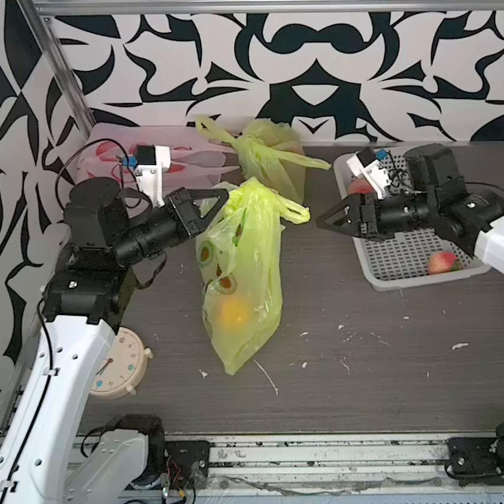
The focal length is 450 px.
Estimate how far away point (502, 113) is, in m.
1.20
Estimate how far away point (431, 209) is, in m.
0.62
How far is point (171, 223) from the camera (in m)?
0.60
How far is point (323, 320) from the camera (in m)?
0.92
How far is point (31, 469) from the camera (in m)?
0.40
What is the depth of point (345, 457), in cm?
76.6
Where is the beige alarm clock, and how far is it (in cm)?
(126, 360), 84.0 cm
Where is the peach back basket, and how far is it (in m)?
(439, 262), 0.930 m
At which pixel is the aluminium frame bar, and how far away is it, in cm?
(382, 2), 94.3 cm
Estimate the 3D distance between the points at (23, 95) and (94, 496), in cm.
77.5
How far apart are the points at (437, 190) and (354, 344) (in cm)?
41.4
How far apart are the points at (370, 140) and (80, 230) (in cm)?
90.2
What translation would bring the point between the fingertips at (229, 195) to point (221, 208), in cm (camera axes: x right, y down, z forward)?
-0.9, 1.9, -1.3
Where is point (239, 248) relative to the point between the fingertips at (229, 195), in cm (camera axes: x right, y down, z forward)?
1.5, 8.0, 0.2
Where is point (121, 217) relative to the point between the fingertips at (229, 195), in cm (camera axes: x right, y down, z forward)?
-11.0, 2.6, -13.8
